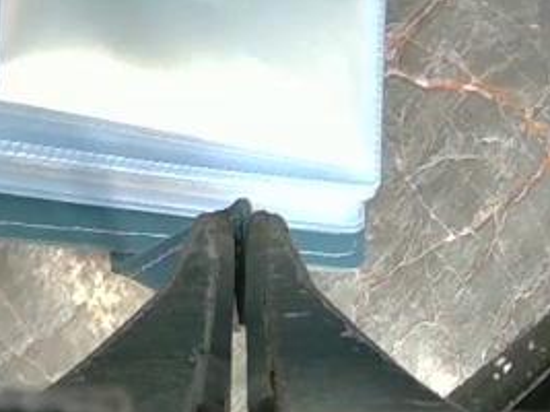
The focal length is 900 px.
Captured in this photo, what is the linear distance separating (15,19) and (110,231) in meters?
0.047

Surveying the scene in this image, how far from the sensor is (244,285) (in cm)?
11.3

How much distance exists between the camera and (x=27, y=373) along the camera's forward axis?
0.642 ft

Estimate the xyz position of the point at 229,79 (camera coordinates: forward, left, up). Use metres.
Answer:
(0.182, 0.009, 0.026)

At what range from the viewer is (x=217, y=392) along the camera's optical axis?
0.268ft

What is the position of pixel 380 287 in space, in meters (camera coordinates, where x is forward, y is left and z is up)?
(0.245, -0.028, -0.022)

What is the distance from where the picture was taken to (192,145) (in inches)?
7.02

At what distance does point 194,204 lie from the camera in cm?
18.8

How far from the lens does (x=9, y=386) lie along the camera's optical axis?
7.63 inches

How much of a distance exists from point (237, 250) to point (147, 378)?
0.046 metres

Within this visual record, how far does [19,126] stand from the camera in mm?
160

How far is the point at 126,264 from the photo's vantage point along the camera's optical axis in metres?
0.200

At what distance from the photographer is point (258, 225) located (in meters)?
0.137

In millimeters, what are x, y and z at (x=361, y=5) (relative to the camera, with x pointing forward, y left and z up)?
(202, -20, 46)
